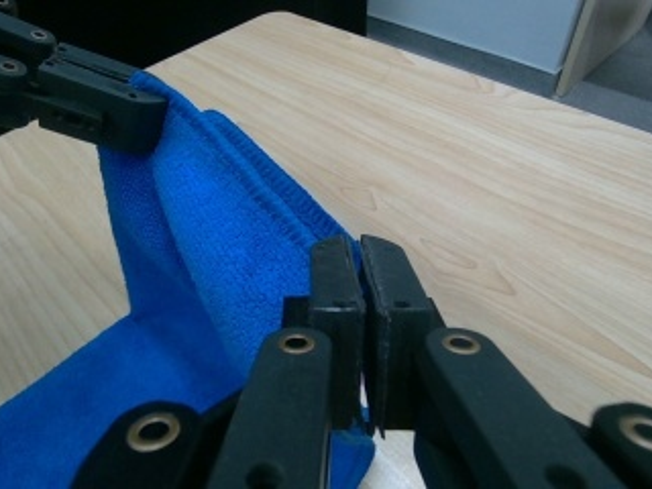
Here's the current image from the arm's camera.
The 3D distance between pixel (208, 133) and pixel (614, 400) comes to 8.2 inches.
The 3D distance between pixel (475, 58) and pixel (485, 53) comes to 1.4 inches.
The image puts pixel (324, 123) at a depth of 14.3 inches.
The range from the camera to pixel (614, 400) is 7.9 inches.
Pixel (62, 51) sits 6.0 inches from the camera.
